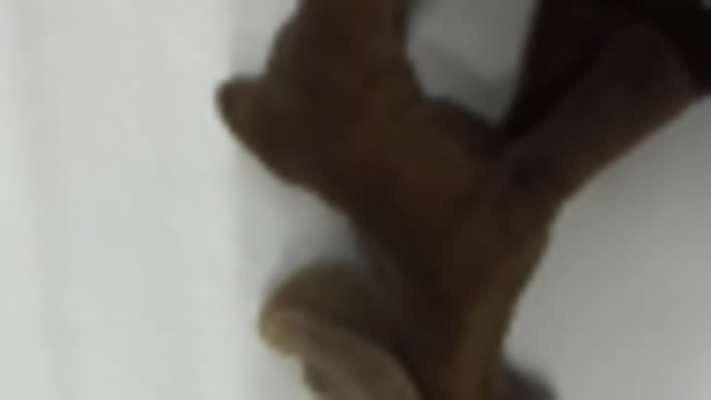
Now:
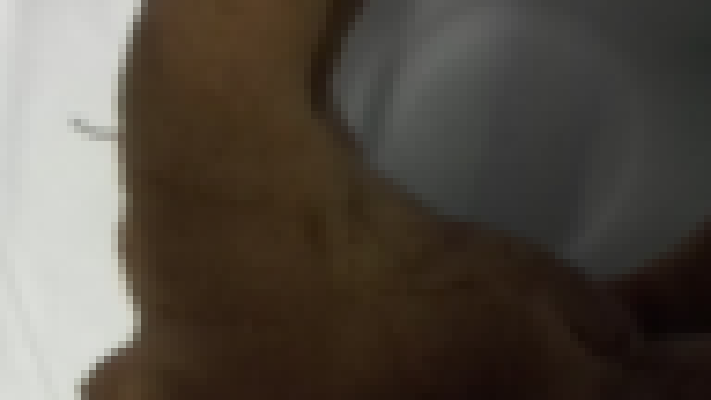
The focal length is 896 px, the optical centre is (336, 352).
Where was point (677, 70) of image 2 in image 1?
out of view
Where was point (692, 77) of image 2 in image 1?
out of view
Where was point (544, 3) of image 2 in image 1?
out of view
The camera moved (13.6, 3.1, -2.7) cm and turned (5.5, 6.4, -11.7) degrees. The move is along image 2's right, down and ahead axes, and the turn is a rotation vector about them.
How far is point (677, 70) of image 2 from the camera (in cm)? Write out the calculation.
Same point in image 1: out of view, so can't triangulate
Depth by eye ≈ 30.5 cm
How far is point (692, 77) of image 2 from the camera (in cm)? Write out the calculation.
Same point in image 1: out of view, so can't triangulate
Depth by eye ≈ 30.3 cm
